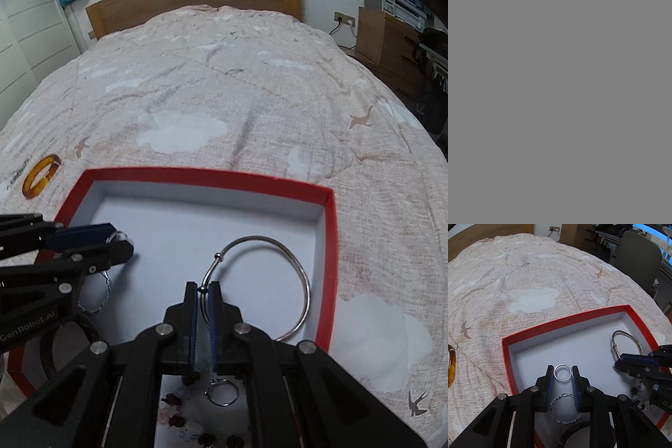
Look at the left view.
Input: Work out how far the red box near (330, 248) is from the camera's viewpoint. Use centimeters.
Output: It's 11 centimeters away.
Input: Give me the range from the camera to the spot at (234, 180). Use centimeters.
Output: Close to 13 centimeters.
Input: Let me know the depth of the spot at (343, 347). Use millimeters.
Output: I'd say 100 millimeters.
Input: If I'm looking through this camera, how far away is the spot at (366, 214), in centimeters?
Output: About 15 centimeters from the camera.
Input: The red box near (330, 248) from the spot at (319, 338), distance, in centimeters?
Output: It's about 5 centimeters.
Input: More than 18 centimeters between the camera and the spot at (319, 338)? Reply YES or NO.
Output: NO
